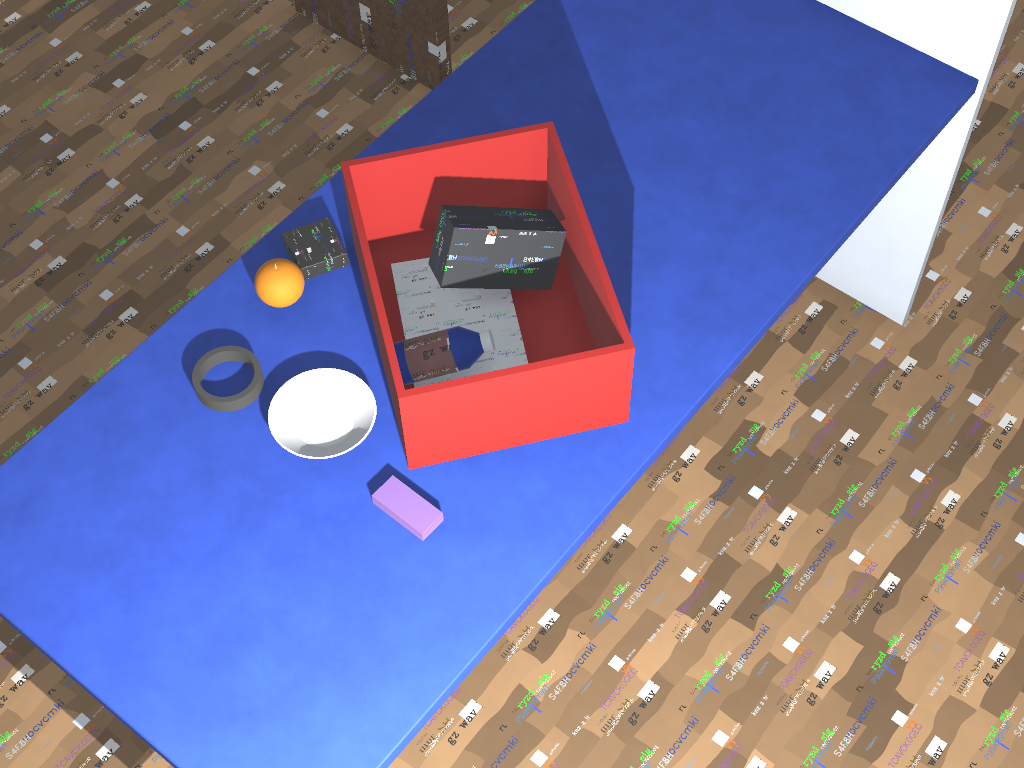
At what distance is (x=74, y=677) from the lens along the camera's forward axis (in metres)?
1.785

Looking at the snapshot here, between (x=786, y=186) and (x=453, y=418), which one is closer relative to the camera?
(x=453, y=418)

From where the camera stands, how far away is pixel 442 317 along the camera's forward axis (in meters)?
2.056

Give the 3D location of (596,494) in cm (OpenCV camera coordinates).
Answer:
(11.0, 14.3, 191.3)

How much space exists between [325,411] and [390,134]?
51.5 cm

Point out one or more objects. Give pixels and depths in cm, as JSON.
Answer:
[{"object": "block", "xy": [407, 508], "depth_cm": 188.3}, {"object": "plate", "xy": [322, 413], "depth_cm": 198.5}]

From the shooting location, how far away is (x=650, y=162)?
2234mm

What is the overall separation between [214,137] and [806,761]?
69.72 inches

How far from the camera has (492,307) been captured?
81.27 inches

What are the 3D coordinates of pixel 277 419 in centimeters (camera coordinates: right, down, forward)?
(-31.2, 4.7, 196.4)

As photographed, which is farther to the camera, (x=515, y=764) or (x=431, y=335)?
(x=515, y=764)

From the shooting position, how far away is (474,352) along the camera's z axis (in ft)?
6.403

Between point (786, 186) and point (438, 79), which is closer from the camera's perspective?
point (786, 186)

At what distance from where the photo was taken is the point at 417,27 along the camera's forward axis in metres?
3.094

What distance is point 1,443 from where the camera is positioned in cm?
273.2

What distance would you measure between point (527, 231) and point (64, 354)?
1.229m

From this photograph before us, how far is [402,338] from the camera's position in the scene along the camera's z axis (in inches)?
80.87

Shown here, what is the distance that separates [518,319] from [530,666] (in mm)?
690
